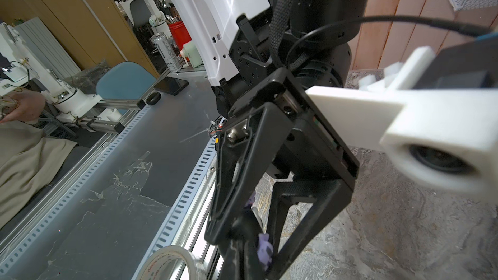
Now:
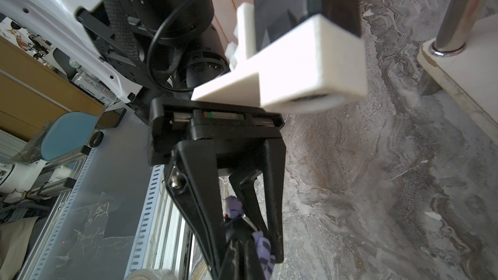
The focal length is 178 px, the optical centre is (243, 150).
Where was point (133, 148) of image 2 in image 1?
[187, 122]
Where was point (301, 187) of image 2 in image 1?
[363, 243]
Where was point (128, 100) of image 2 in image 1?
[219, 84]
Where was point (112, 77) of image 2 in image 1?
[214, 58]
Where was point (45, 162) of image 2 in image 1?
[100, 98]
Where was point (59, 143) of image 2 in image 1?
[114, 85]
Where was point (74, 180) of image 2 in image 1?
[122, 126]
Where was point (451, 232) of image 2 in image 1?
out of view
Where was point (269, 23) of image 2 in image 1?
moved
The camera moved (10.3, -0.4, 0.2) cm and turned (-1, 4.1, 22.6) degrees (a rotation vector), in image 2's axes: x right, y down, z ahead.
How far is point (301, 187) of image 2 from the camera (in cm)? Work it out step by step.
In image 1: (363, 243)
Lens distortion: small, but non-square pixels can throw off triangulation
Estimated depth ≈ 27.3 cm
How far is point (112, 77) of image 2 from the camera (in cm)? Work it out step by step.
In image 1: (214, 58)
Lens distortion: small, but non-square pixels can throw off triangulation
Estimated depth ≈ 30.3 cm
